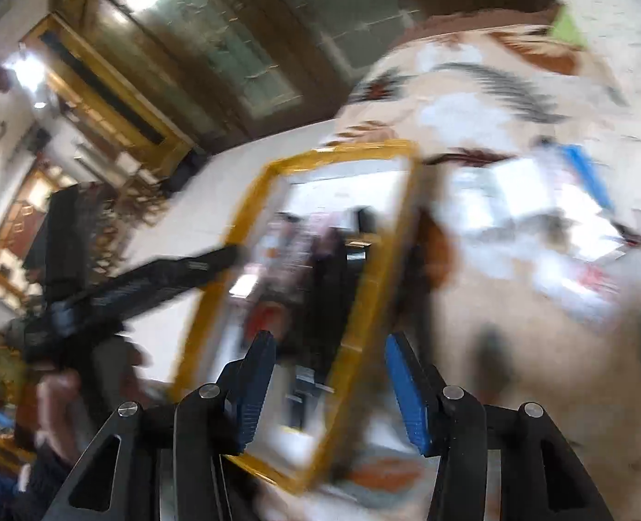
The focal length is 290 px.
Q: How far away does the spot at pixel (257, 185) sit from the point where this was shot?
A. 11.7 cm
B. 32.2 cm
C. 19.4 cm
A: B
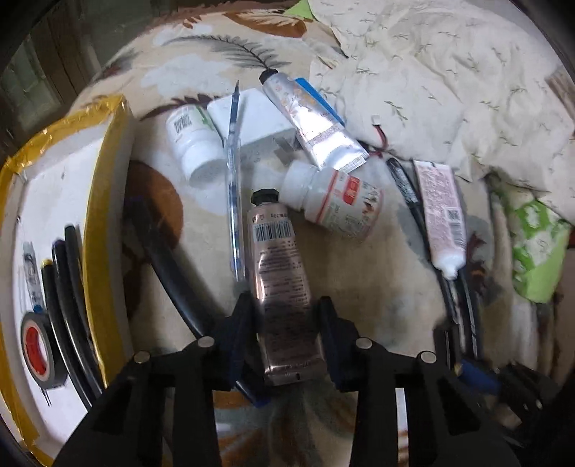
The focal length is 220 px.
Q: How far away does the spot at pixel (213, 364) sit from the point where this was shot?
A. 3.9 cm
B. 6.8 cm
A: B
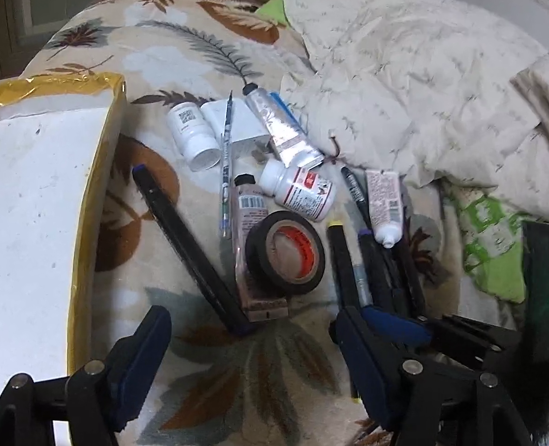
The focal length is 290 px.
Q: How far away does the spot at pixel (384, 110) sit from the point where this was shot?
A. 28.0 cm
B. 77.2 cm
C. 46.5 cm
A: A
